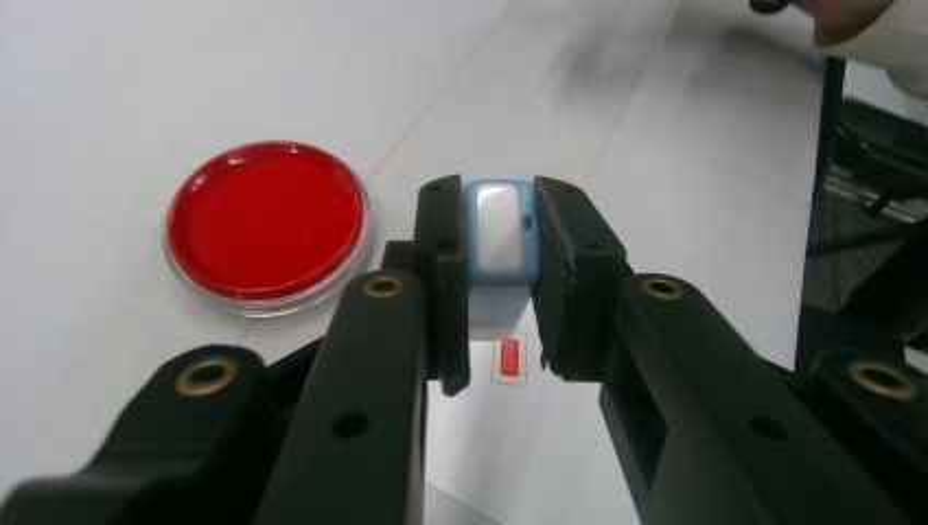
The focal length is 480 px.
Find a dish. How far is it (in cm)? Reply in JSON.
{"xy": [265, 226], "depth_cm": 19.0}
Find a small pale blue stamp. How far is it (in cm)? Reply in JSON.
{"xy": [497, 246], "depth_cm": 10.3}
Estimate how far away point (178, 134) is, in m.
0.223
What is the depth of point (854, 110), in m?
0.705
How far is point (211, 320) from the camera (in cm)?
18.1
